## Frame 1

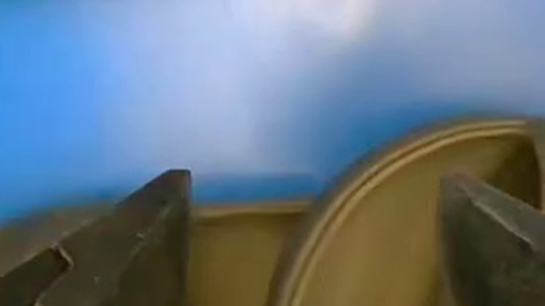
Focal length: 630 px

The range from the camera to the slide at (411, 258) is 18.1 centimeters.
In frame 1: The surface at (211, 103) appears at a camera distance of 23.7 centimeters.
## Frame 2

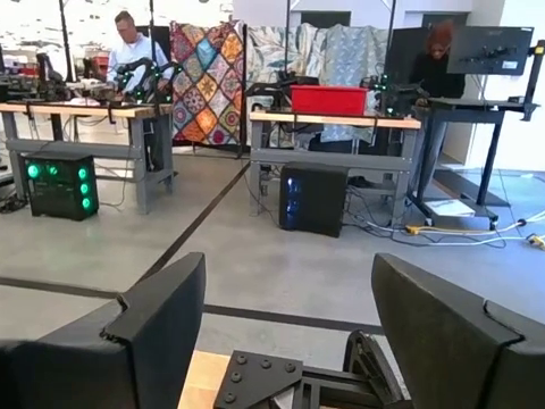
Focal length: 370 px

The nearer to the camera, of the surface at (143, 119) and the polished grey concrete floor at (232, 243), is the polished grey concrete floor at (232, 243).
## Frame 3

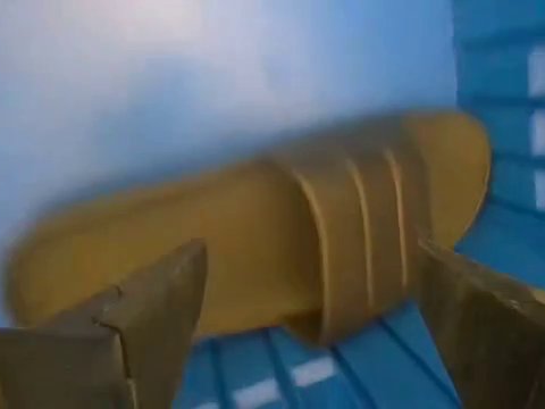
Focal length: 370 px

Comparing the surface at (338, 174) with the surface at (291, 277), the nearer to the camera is the surface at (338, 174).
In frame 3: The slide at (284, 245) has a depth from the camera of 17.9 centimeters.
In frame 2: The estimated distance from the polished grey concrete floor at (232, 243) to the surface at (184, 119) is 330.2 centimeters.
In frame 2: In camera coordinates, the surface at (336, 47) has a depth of 491.6 centimeters.
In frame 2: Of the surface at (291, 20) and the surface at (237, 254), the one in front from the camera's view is the surface at (237, 254).
